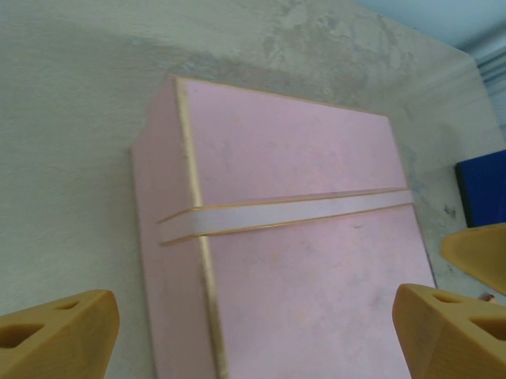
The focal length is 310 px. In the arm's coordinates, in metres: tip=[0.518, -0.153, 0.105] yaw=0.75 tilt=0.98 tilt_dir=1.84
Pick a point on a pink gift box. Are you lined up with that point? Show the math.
Pink gift box: at (251, 300)
Going straight down, the gripper lands at: (229, 300)
Error right in the picture ≈ 0.010 m
Error up in the picture ≈ 0.000 m
Picture right, in the arm's axes = (cos(yaw), sin(yaw)) = (cos(0.75), sin(0.75)) = (0.732, 0.682)
Picture up, in the arm's axes = (-sin(yaw), cos(yaw)) = (-0.682, 0.732)
Move = error right × picture right + error up × picture up = 0.010 × (0.732, 0.682) + 0.000 × (-0.682, 0.732) = (0.007, 0.007) m
Target = tip + move = (0.518, -0.153) + (0.007, 0.007) = (0.525, -0.146) m
Length of the move = √(0.007² + 0.007²) = 0.010 m
Lined up (within 0.02 m)? 0.010 < 0.02, so yes
